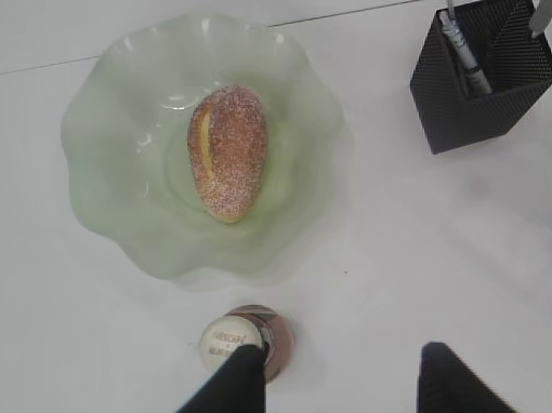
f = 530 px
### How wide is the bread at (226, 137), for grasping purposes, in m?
Just about 0.059 m.

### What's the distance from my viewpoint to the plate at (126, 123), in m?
Somewhere near 0.454 m.

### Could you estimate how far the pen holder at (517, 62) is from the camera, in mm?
Its depth is about 428 mm.

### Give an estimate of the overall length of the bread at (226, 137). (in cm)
I make the bread at (226, 137) about 10.7 cm.

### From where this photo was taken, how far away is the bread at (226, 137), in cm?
Somewhere near 40.8 cm.

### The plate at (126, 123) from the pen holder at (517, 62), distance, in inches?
12.9 in or so.

